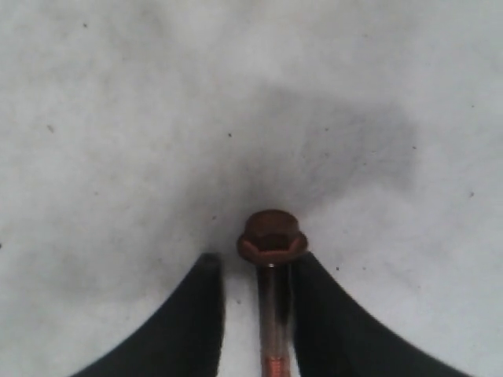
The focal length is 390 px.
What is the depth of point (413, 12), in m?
0.115
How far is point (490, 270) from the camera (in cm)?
14.7
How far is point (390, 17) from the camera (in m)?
0.114
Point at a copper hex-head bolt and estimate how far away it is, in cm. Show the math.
Location: (271, 241)
Edges: (240, 237), (306, 237)
Size in pixels = 306 - 240 = 66 px
Actual size: about 2.0 cm
Depth = focal length * actual size / size in pixels = 390 * 2.0 / 66 = 11.8 cm
